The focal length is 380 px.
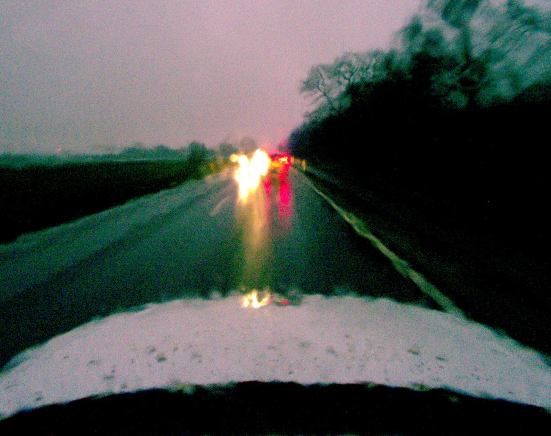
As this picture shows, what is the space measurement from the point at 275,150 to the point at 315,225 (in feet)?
53.1

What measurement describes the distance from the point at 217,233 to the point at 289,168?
16860mm

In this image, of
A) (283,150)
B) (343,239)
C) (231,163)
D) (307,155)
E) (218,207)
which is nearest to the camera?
(343,239)

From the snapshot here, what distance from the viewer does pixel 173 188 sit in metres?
18.5

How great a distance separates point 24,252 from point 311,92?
35.5m

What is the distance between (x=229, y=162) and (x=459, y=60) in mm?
35463

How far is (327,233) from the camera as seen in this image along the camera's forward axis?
289 inches

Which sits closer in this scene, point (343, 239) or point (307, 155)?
point (343, 239)

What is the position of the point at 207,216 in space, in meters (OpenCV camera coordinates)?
(-1.66, -0.05, 9.39)

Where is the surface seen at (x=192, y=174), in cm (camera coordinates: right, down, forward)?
(-855, -441, 3874)

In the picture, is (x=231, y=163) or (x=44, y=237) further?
(x=231, y=163)

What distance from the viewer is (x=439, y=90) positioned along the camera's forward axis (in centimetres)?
1730

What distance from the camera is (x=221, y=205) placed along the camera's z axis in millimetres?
11622

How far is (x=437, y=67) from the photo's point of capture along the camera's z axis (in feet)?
52.4

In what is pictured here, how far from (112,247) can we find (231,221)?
8.52 ft

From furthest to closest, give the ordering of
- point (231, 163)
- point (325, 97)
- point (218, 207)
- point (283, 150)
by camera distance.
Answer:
point (231, 163), point (325, 97), point (283, 150), point (218, 207)

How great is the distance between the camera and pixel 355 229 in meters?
7.97

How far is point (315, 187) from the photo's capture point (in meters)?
16.6

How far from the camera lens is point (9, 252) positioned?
287 inches

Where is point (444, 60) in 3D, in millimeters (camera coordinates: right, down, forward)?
(9396, -8534, 20048)

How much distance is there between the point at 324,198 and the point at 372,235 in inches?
237

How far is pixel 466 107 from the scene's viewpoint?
57.8 feet

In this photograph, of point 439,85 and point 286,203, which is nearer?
point 439,85
